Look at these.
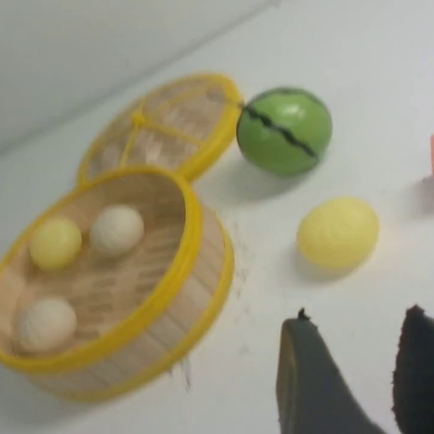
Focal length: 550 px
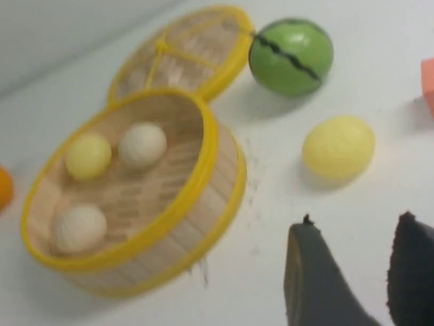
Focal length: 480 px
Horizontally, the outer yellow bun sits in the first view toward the right.
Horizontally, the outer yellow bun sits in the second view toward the right.
